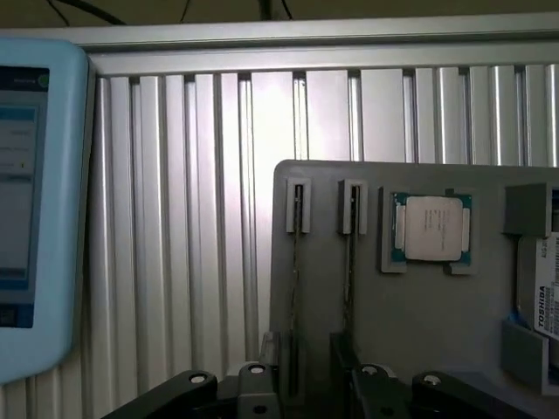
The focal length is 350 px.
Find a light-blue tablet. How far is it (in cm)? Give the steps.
Position in the image: (47, 80)
Opposite edges: (47, 40), (47, 369)
Size in pixels = 369 - 40 = 329 px
Actual size ≈ 20.8 cm
Depth = focal length × actual size / size in pixels = 350 × 20.8 / 329 = 22.1 cm
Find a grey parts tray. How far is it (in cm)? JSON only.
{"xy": [425, 316], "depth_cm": 23.8}
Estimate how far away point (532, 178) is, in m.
0.239
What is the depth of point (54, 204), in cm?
21.3
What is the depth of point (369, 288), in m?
0.239
